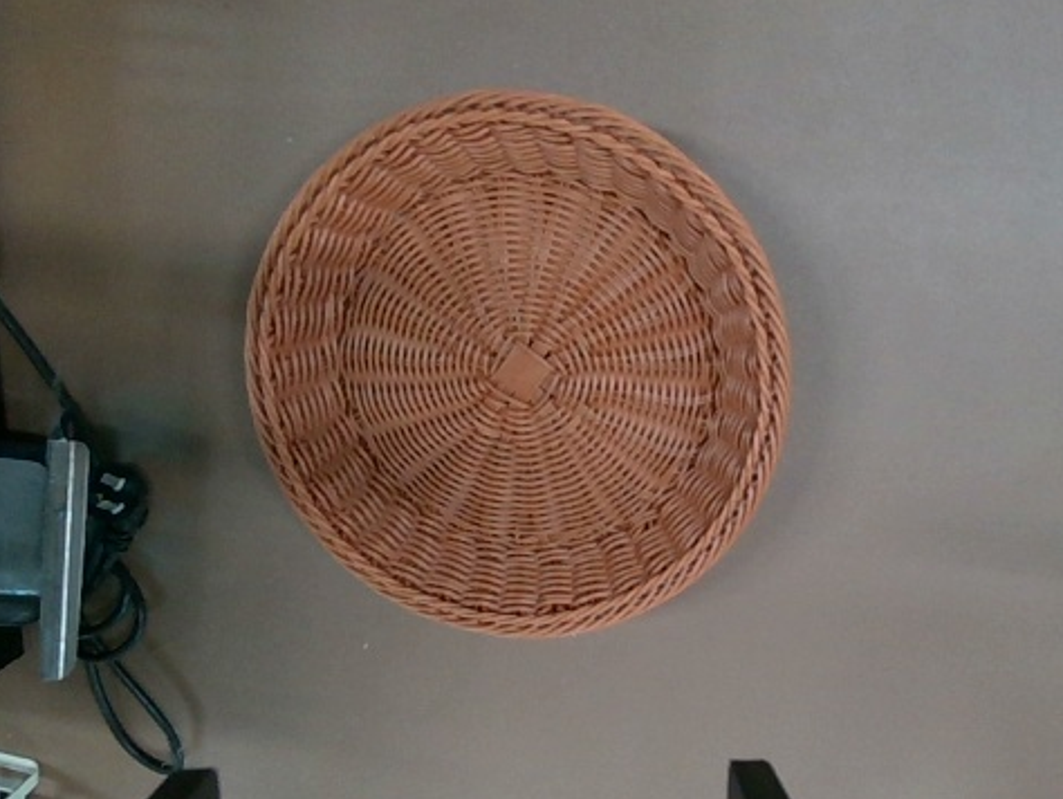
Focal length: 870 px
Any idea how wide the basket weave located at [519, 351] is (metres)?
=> 0.288 m.
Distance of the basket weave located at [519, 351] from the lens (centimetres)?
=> 49.2 cm.
